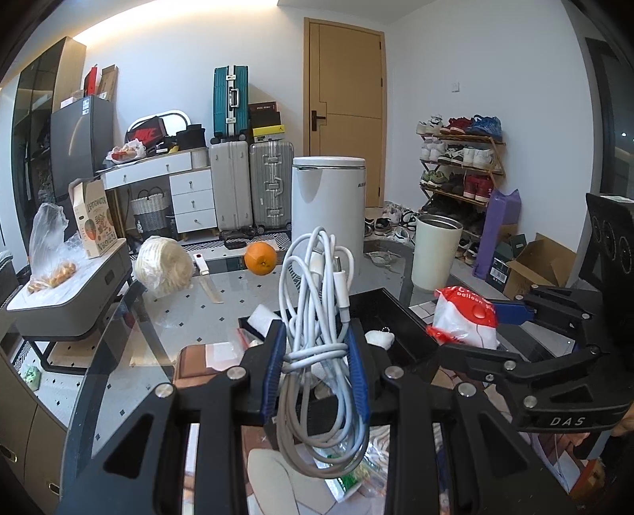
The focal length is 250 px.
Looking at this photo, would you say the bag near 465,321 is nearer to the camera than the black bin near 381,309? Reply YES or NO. YES.
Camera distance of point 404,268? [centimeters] The camera is separated from point 404,268 by 50.7 cm.
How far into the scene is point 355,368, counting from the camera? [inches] The camera sees point 355,368 at a depth of 3.4 in.
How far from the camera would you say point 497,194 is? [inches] The camera is separated from point 497,194 by 44.4 in.
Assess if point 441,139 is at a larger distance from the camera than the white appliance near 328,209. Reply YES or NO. YES.
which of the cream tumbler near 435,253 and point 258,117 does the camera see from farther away Of the cream tumbler near 435,253 and point 258,117, the one sitting further away is point 258,117.
